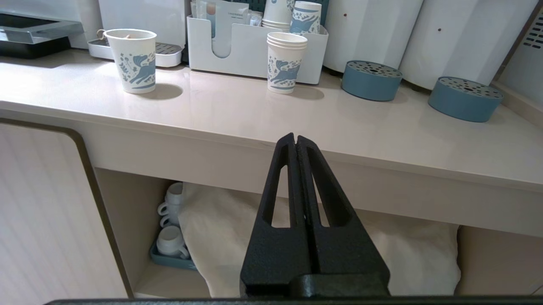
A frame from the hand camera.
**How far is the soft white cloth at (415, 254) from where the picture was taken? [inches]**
25.1

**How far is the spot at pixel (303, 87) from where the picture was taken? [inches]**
22.8

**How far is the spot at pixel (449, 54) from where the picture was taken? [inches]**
22.6

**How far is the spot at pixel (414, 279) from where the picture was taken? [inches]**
25.7

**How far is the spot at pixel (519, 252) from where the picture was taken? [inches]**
21.0

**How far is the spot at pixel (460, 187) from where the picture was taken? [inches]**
15.2

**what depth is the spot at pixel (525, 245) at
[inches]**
20.6

